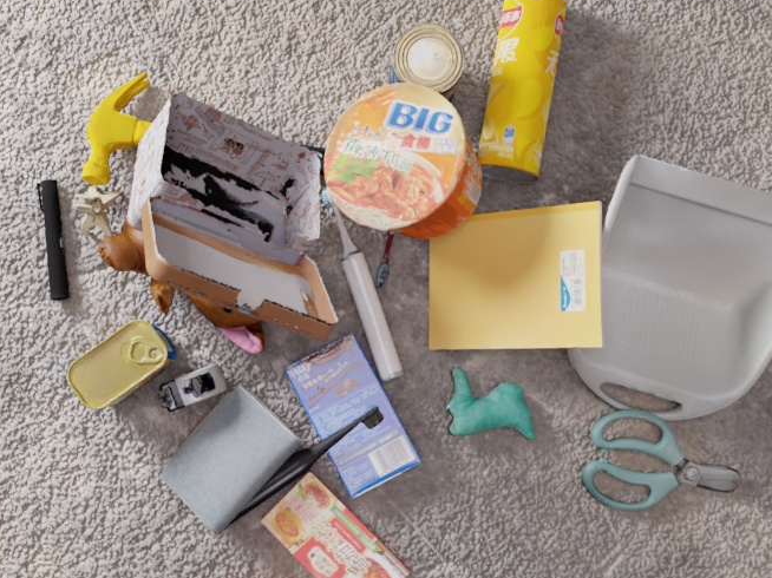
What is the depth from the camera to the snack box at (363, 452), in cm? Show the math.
Edges: (318, 349), (387, 480)
Physical size across the view ≈ 15.8 cm
Size in the image = √((387 − 318)² + (480 − 349)²) = 148 px
Focal length ≈ 1080 px
Distance from the camera = focal length × physical size / size in the image = 1080 × 15.8 / 148 = 115.3 cm
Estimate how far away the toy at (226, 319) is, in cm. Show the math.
Edges: (106, 237), (258, 352)
Physical size across the view ≈ 19.8 cm
Size in the image = √((258 − 106)² + (352 − 237)²) = 191 px
Distance from the camera = focal length × physical size / size in the image = 1080 × 19.8 / 191 = 112.0 cm
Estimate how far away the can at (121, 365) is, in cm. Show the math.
Edges: (76, 396), (163, 333)
Physical size across the view ≈ 11.2 cm
Size in the image = √((163 − 76)² + (396 − 333)²) = 107 px
Distance from the camera = focal length × physical size / size in the image = 1080 × 11.2 / 107 = 113.0 cm
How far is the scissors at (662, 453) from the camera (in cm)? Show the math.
Edges: (592, 443), (739, 475)
Physical size across the view ≈ 16.1 cm
Size in the image = √((739 − 592)² + (475 − 443)²) = 150 px
Distance from the camera = focal length × physical size / size in the image = 1080 × 16.1 / 150 = 115.9 cm
